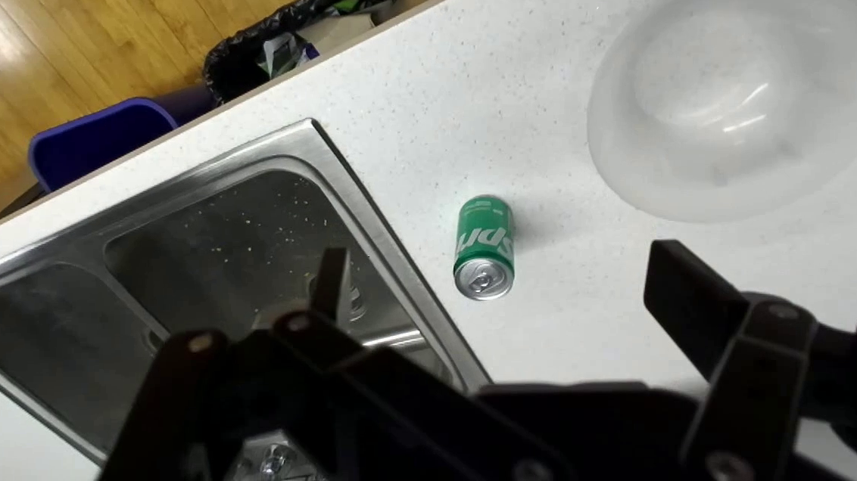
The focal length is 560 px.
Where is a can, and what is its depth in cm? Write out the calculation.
Position in the image: (485, 222)
Opposite edges: (456, 247), (512, 247)
Span in pixels = 512 − 456 = 56 px
Physical span ≈ 5.4 cm
Distance from the camera = focal length × physical span / span in pixels = 560 × 5.4 / 56 = 54.0 cm
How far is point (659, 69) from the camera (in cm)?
47.7
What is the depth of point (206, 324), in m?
0.83
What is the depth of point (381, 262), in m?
0.65
